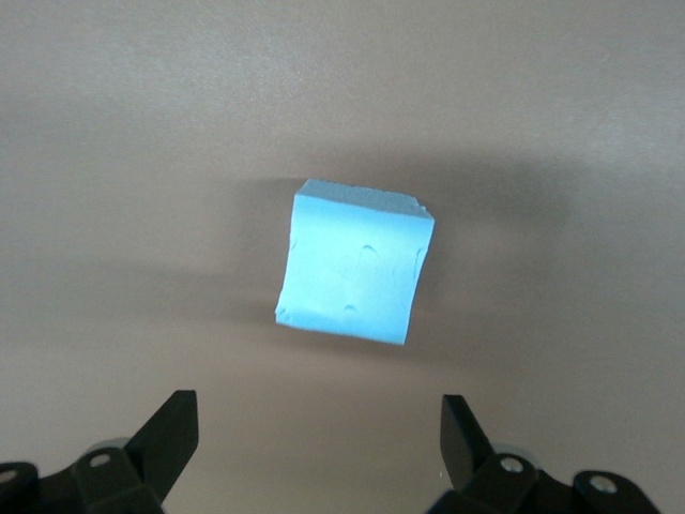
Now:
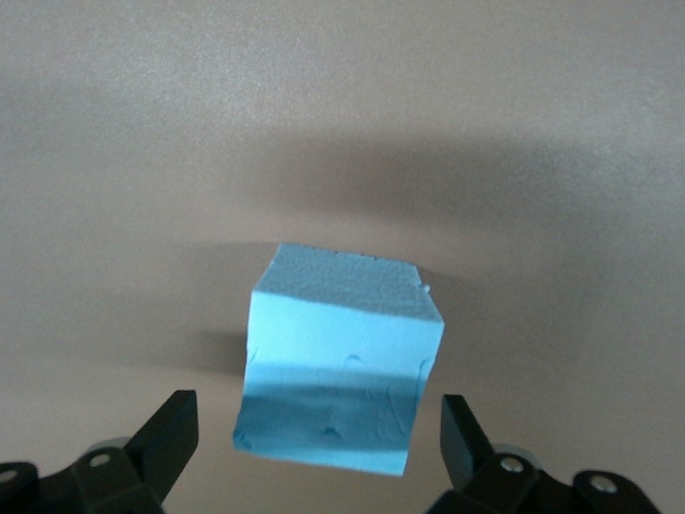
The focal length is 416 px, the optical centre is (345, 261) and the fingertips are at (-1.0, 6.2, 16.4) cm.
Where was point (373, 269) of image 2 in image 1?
[381, 195]
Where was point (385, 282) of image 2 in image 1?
[391, 201]
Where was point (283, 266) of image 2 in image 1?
[313, 187]
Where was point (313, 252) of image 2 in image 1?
[334, 184]
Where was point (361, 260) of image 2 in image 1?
[372, 191]
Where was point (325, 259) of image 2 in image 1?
[345, 188]
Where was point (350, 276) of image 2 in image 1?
[364, 196]
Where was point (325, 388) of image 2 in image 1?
[346, 271]
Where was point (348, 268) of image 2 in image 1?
[363, 193]
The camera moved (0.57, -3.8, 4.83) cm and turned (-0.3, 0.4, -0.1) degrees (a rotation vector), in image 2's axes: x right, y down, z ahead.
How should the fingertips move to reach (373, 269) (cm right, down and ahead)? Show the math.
Same point in image 1: (381, 195)
Lens distortion: small
Corrected for the turn = (381, 195) rotated by (0.3, -0.4, 0.1) degrees = (378, 193)
Parallax in y = 193 - 269 = -76 px
Pixels from centre = 193 - 261 = -68 px
Depth = (focal length × move down - pixels from centre × move ahead) / parallax = (416 × (-3.8) - (-68) × 4.83) / (-76) = (-1580.8 - (-328.44)) / (-76) = -1252.36 / (-76) = 16.5 cm
Right of the camera = (x - centre x) × depth / focal length = (373 - 345) × 16.5 / 416 = 1.1 cm
Down from the camera = (y - centre y) × depth / focal length = (269 - 261) × 16.5 / 416 = 0.3 cm
From the fingertips = (right, down, depth) - fingertips = (1.1, 0.3, 16.5) - (-1.0, 6.2, 16.4) = (2.1, -5.9, 0.1) cm
Is that point where the fingertips would close? no
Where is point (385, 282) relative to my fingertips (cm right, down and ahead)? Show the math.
Same point in image 1: (391, 201)
Lens distortion: small
Corrected for the turn = (391, 201) rotated by (0.3, -0.4, 0.1) degrees = (388, 199)
Parallax in y = 199 - 282 = -83 px
Pixels from centre = 199 - 261 = -62 px
Depth = (focal length × move down - pixels from centre × move ahead) / parallax = (416 × (-3.8) - (-62) × 4.83) / (-83) = (-1580.8 - (-299.46)) / (-83) = -1281.34 / (-83) = 15.4 cm
Right of the camera = (x - centre x) × depth / focal length = (385 - 345) × 15.4 / 416 = 1.5 cm
Down from the camera = (y - centre y) × depth / focal length = (282 - 261) × 15.4 / 416 = 0.8 cm
From the fingertips = (right, down, depth) - fingertips = (1.5, 0.8, 15.4) - (-1.0, 6.2, 16.4) = (2.5, -5.4, -1.0) cm
Is that point where the fingertips would close? no
